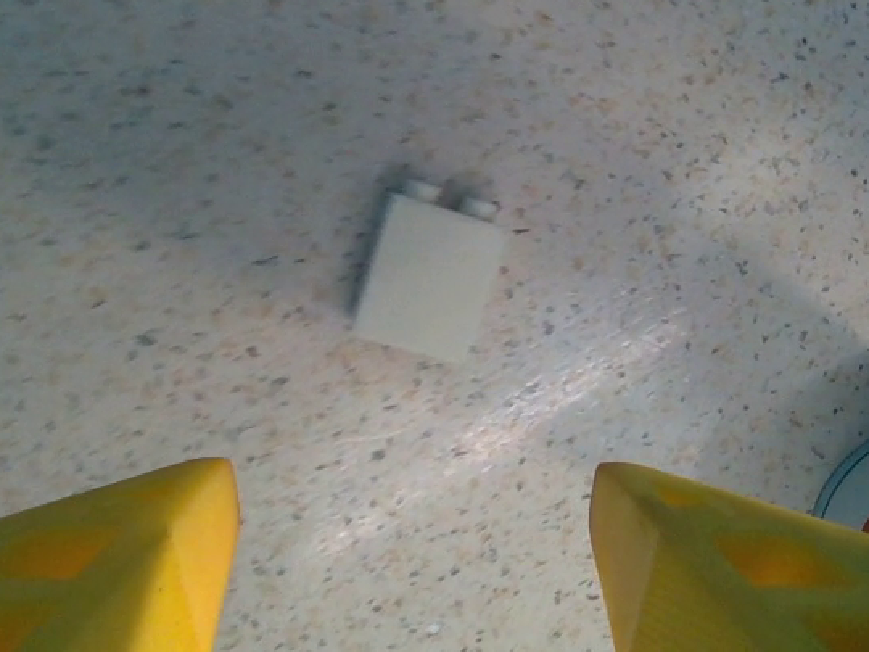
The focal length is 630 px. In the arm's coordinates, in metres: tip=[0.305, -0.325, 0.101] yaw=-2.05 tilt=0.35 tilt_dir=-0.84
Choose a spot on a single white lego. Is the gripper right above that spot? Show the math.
Single white lego: at (432, 274)
Going straight down, the gripper lands at: (375, 339)
Error right in the image: about 0.014 m
Error up in the image: about 0.022 m
Image right, in the arm's axes = (cos(yaw), sin(yaw)) = (cos(-2.05), sin(-2.05)) = (-0.461, -0.887)
Image up, in the arm's axes = (-sin(yaw), cos(yaw)) = (0.887, -0.461)
Move = error right * image right + error up * image up = 0.014 * (-0.461, -0.887) + 0.022 * (0.887, -0.461) = (0.013, -0.023) m
Target = tip + move = (0.305, -0.325) + (0.013, -0.023) = (0.318, -0.348) m
Distance to move = sqrt(0.013^2 + (-0.023)^2) = 0.026 m
Lined up (within 0.02 m)? 0.026 >= 0.02, so no
